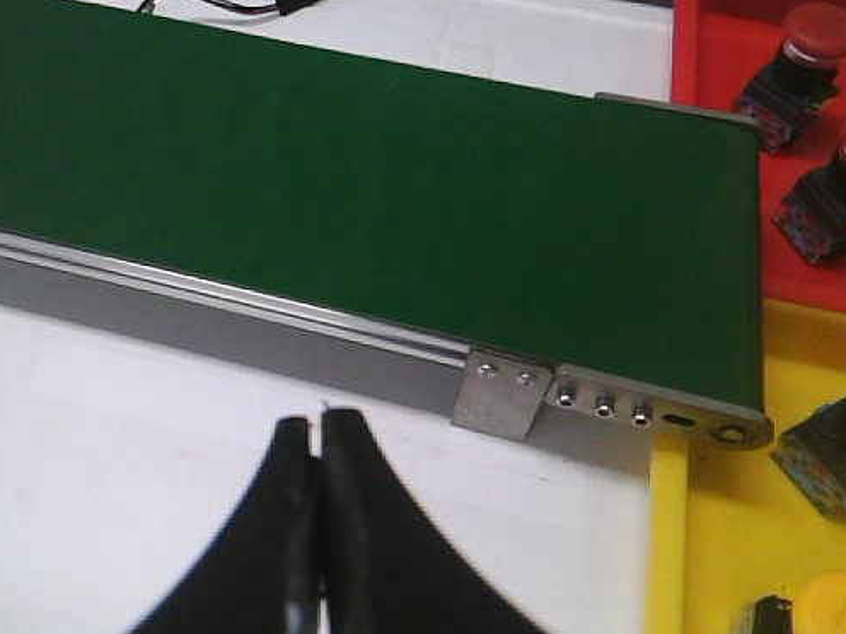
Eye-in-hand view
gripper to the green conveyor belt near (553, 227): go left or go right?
Right.
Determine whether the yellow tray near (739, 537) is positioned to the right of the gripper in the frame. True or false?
True.
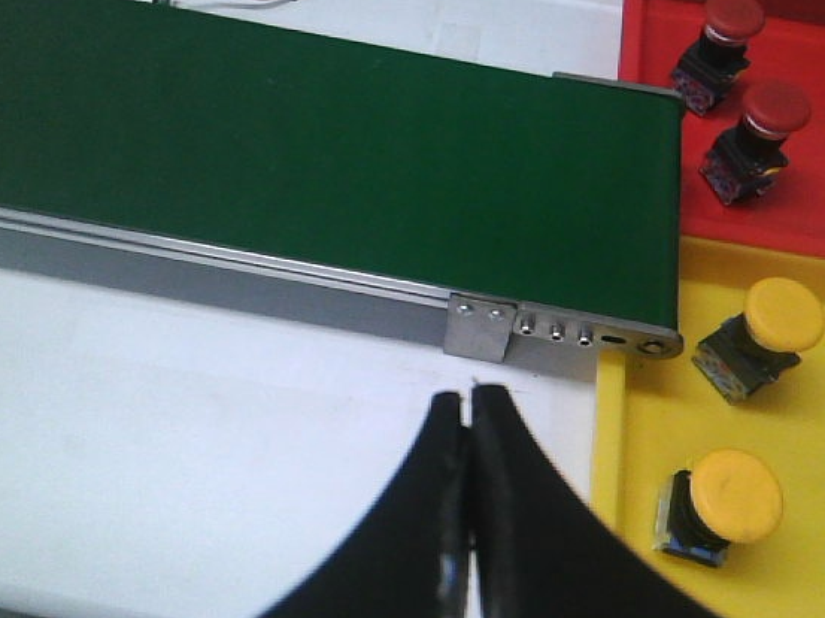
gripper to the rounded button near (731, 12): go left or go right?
Right.
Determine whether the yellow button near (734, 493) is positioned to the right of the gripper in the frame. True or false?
True.
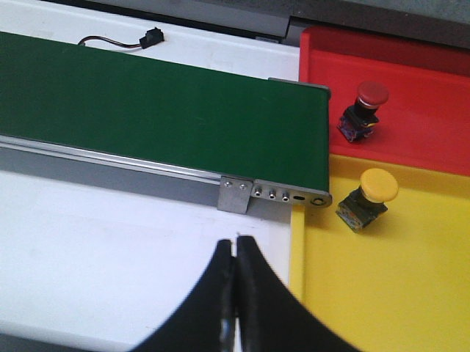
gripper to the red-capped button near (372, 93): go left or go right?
Right.
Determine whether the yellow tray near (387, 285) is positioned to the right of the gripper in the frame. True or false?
True.
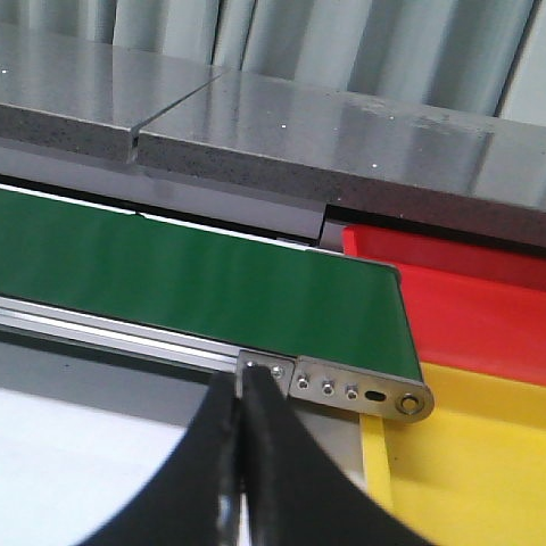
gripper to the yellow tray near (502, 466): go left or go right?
Right.
